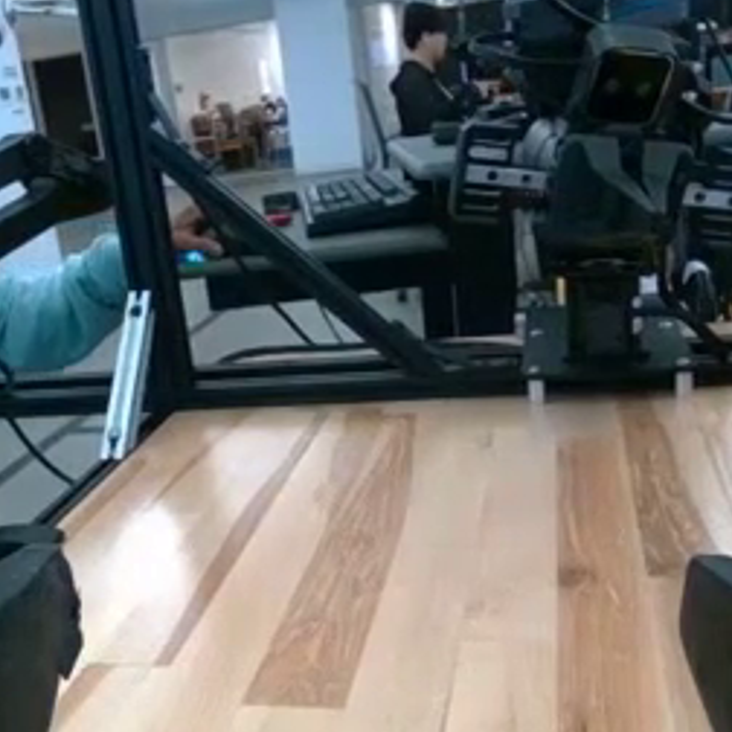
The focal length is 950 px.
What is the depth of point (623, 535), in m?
0.510
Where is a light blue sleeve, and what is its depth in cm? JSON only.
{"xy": [53, 309], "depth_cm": 86.4}
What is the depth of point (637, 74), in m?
0.536
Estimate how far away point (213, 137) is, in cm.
429.9
